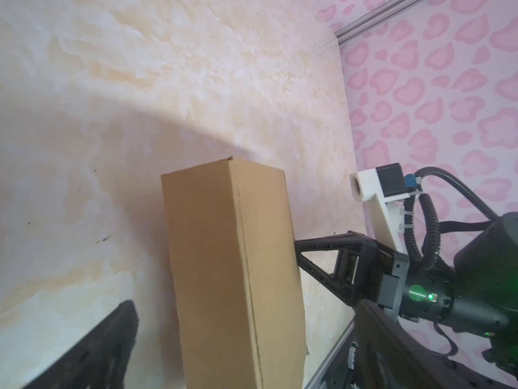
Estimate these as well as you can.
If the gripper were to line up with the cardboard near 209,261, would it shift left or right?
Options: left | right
left
